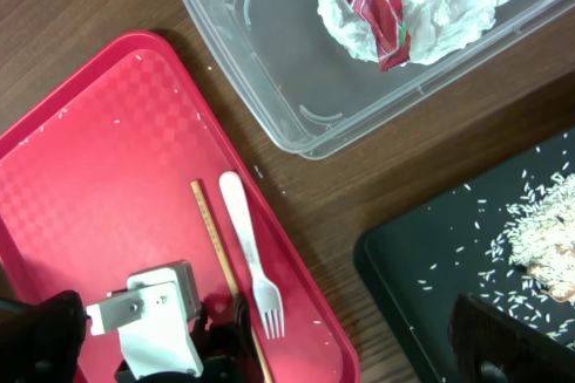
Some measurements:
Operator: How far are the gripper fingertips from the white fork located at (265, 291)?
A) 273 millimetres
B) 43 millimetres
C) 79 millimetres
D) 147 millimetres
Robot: A) 273 millimetres
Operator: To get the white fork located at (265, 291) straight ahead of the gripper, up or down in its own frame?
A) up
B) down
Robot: B) down
